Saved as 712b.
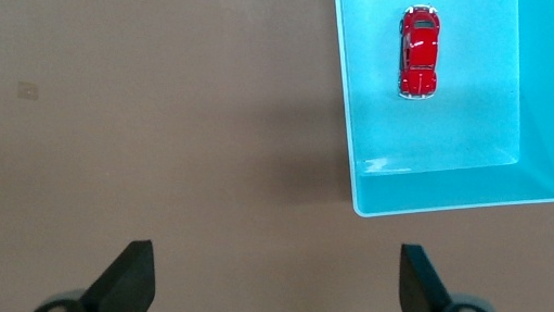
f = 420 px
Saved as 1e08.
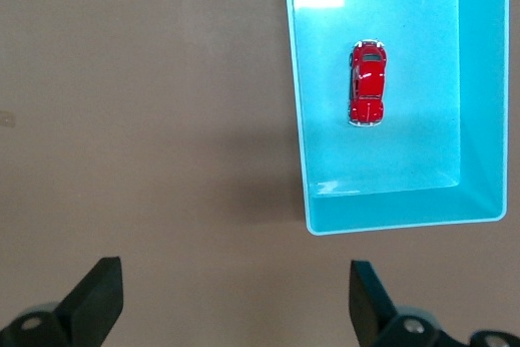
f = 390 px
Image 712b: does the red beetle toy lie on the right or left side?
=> right
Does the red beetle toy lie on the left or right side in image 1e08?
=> right
